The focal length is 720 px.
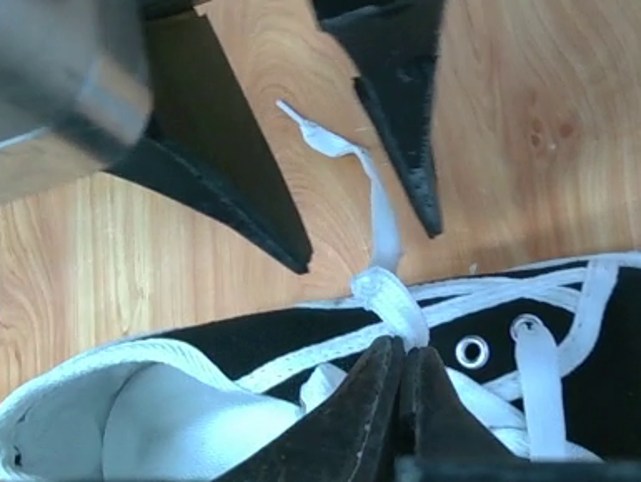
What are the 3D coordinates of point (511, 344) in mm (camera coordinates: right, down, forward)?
(50, 27, 181)

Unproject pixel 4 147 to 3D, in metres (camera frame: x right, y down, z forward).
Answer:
(-0.027, -0.008, 0.067)

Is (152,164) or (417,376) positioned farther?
(152,164)

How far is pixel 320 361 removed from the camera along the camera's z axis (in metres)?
0.19

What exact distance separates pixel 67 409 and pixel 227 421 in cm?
4.8

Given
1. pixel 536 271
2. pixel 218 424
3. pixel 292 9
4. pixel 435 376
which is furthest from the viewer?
pixel 292 9

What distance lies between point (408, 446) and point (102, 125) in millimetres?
54

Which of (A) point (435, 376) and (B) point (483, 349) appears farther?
(B) point (483, 349)

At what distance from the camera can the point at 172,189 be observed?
17.4cm

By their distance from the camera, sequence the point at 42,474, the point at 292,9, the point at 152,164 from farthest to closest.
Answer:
the point at 292,9, the point at 42,474, the point at 152,164

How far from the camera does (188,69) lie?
174 millimetres

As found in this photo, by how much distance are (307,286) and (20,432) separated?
0.357 feet

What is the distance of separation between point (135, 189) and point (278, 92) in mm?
81

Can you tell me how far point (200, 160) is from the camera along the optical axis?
0.551 ft

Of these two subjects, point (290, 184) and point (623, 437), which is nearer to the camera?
point (623, 437)

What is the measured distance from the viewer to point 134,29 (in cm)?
7.5

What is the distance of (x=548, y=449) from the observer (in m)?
0.17

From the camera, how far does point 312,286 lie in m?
0.28

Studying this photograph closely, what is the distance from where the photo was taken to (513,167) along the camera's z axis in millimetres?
250

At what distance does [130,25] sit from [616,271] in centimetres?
14.9

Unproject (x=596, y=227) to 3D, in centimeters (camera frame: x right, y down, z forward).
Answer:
(9.3, -0.5, 22.9)

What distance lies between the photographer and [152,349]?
0.21 metres

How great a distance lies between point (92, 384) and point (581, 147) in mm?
176
